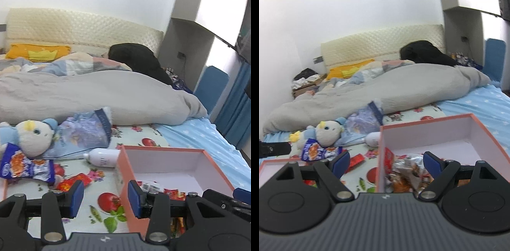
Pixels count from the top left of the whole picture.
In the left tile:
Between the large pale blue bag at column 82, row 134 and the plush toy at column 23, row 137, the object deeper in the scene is the large pale blue bag.
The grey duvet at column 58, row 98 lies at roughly 745 mm from the camera.
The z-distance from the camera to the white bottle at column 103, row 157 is 562 mm.
